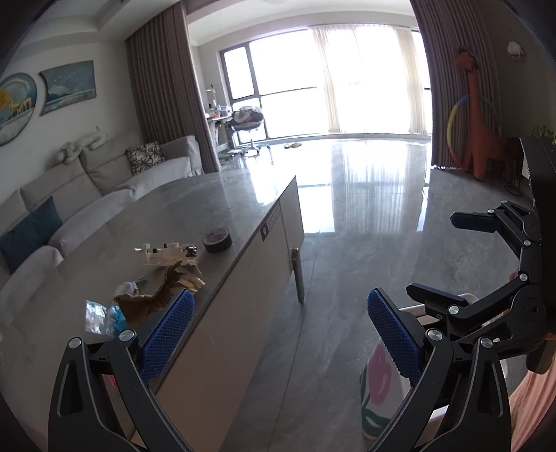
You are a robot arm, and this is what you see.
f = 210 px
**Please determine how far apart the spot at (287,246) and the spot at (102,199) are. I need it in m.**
Estimated: 1.45 m.

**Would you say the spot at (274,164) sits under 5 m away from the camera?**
yes

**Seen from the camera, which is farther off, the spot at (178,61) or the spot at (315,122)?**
The spot at (315,122) is the more distant one.

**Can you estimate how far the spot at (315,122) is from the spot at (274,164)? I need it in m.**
roughly 1.65 m

